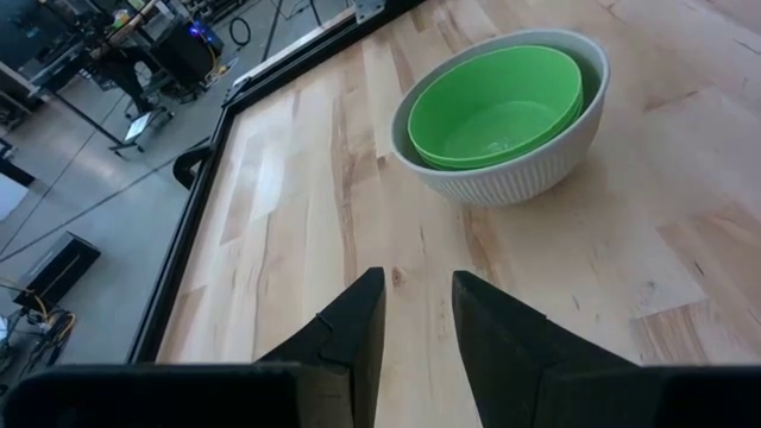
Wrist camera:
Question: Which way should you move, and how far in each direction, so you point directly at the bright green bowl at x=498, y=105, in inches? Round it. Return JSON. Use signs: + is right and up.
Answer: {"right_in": 3, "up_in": 1}

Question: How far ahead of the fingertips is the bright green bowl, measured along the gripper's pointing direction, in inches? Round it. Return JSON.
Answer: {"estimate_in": 9}

